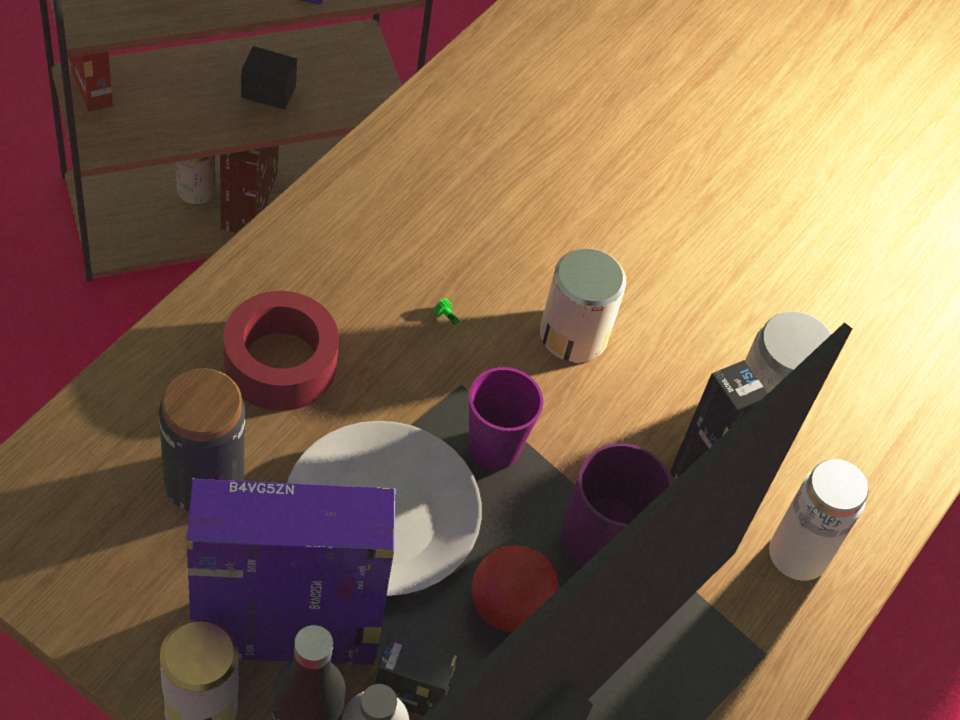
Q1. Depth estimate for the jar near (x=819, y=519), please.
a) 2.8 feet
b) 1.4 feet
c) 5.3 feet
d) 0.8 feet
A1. c

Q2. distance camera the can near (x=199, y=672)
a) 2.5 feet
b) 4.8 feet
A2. b

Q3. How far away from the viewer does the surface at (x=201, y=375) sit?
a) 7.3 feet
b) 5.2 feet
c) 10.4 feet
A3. b

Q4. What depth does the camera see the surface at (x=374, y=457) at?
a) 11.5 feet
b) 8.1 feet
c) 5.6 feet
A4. c

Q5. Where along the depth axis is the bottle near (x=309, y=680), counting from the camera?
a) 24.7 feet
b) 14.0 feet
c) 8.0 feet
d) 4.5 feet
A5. d

